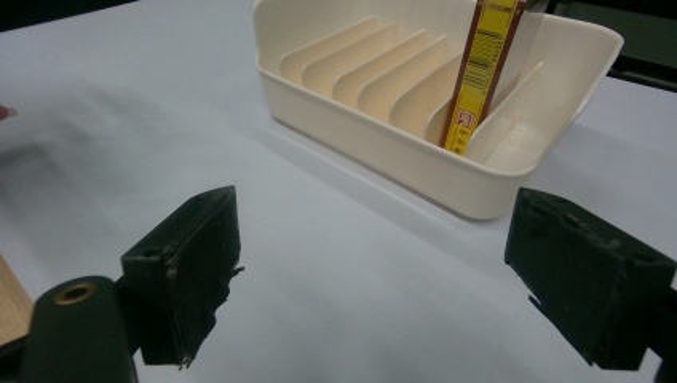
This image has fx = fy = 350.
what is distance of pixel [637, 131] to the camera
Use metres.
~0.306 m
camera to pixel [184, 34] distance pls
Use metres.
~0.455 m
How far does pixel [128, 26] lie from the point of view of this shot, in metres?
~0.475 m
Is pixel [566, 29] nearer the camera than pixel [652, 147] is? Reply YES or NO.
YES
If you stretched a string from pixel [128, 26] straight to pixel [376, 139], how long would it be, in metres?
~0.441 m
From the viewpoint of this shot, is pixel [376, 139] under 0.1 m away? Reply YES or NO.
NO
